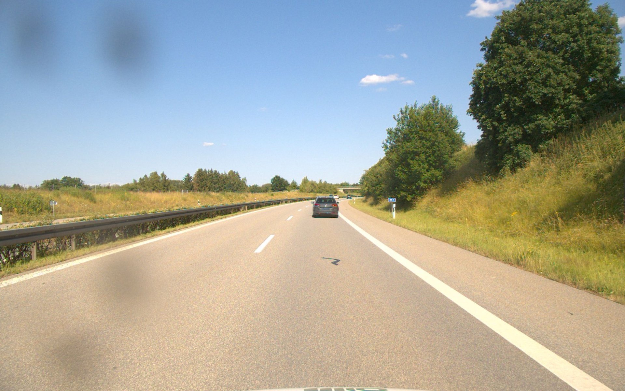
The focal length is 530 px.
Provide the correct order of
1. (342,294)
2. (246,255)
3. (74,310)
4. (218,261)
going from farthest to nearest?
(246,255)
(218,261)
(342,294)
(74,310)

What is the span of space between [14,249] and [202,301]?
6844 millimetres

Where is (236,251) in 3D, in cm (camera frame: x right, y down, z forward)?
(-212, 148, 1377)

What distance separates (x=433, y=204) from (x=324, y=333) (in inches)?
1245

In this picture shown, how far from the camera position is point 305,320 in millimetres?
6371

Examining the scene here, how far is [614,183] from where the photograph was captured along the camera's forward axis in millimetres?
18419

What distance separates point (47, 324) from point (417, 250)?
1029cm

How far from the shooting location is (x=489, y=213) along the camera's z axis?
25.9 metres

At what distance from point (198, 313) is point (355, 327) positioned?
207 centimetres

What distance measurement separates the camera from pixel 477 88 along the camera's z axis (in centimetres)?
3176

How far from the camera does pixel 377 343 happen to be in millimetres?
5444

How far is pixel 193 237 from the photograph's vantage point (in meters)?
18.2

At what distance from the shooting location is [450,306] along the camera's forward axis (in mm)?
7263

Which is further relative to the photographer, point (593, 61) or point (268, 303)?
point (593, 61)

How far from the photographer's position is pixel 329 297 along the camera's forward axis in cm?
787

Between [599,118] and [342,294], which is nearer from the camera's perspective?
[342,294]

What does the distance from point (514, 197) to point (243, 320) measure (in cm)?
2076

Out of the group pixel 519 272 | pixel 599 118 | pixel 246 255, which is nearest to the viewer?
pixel 519 272

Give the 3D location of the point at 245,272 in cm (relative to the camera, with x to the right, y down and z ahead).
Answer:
(-140, 148, 1019)

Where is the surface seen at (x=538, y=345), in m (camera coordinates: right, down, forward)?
(2.27, 1.50, 5.41)

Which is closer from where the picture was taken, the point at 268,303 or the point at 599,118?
the point at 268,303

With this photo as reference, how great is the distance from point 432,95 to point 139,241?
120 ft

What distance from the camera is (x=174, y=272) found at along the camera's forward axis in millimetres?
10095
